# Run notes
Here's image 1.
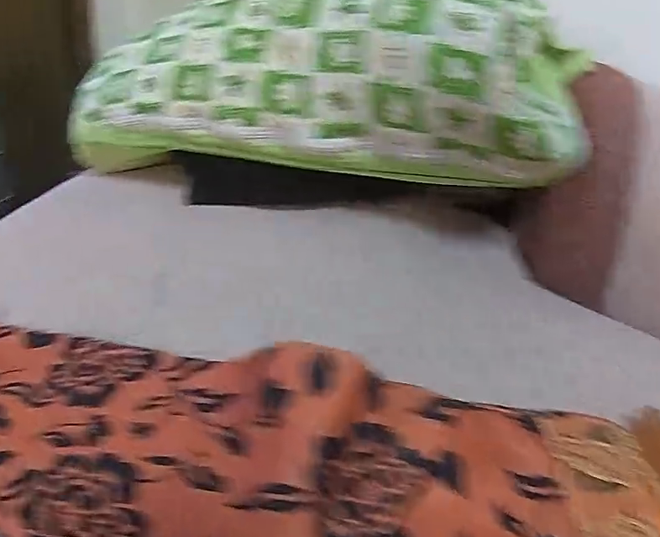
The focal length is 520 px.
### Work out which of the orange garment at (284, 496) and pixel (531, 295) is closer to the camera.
The orange garment at (284, 496).

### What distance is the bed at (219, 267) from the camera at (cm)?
About 41.5 cm.

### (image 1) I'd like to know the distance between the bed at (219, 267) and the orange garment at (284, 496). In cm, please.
About 24.0 cm.

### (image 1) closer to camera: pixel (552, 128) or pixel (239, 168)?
Pixel (552, 128).

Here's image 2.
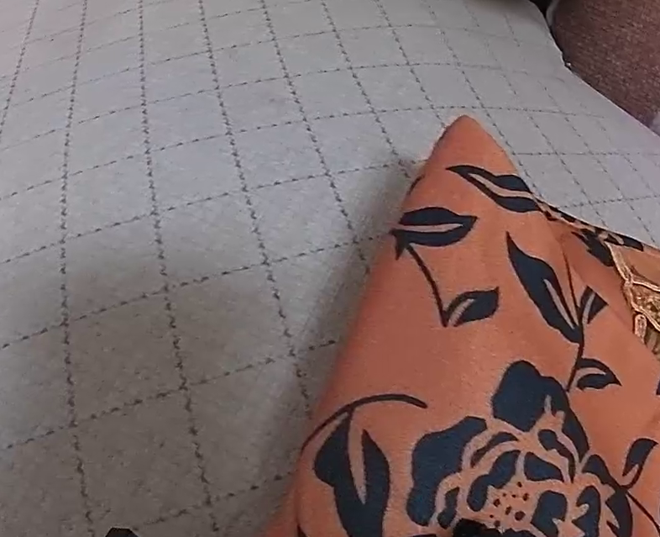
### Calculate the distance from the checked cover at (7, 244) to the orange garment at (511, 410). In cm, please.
About 17.6 cm.

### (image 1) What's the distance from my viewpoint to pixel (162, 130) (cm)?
About 47.1 cm.

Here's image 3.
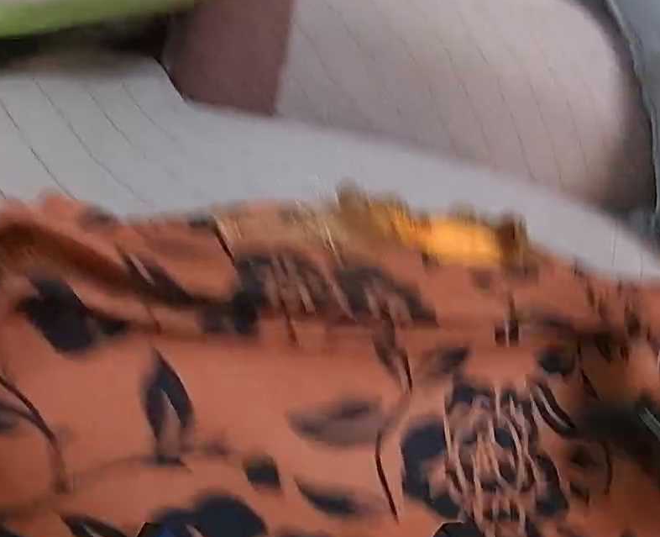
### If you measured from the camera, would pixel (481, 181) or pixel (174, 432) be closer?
Pixel (174, 432).

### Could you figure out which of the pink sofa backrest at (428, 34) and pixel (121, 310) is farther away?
The pink sofa backrest at (428, 34).

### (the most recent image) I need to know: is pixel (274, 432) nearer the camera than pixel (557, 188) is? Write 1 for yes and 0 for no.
1

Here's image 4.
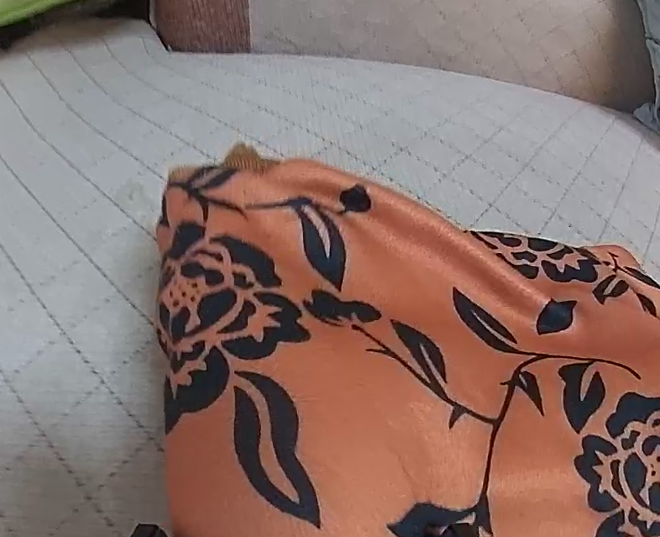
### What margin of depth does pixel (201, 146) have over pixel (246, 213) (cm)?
About 15.4 cm.

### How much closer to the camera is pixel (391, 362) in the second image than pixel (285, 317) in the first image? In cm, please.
24.1 cm.

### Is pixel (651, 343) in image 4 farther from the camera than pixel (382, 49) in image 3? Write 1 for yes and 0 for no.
0

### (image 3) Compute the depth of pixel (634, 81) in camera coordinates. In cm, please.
About 51.2 cm.

